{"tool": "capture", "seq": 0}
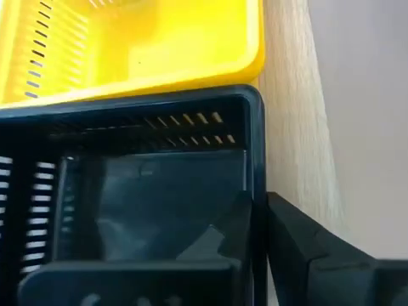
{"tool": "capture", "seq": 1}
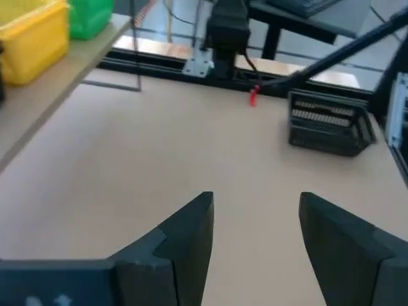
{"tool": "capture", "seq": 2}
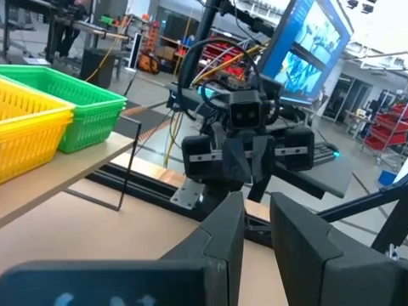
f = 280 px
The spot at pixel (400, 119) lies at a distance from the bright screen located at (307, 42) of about 4145 mm.
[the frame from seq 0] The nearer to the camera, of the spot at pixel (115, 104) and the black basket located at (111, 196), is the spot at pixel (115, 104).
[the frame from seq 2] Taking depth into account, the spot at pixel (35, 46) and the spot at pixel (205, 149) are 4218 mm apart.
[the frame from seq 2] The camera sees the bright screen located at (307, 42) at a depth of 957 mm.
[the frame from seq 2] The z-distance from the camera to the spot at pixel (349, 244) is 61 mm.
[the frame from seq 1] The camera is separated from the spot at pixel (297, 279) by 324 mm.
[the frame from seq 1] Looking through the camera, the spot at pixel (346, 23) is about 828 mm away.
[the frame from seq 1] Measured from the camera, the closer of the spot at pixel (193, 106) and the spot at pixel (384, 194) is the spot at pixel (384, 194).
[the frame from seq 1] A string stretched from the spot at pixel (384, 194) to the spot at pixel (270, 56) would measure 1229 mm.
